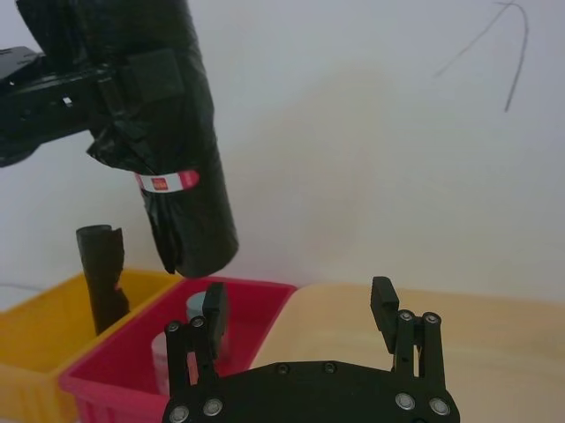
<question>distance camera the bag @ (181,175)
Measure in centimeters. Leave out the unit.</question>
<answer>17.9</answer>
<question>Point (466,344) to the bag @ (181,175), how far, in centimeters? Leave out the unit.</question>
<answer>42.7</answer>
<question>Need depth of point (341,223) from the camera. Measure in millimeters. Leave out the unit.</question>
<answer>467</answer>
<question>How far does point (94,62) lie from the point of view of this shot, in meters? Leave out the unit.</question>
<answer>0.137</answer>
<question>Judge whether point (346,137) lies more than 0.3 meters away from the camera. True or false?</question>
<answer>True</answer>
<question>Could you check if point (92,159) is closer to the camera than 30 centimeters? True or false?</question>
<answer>False</answer>
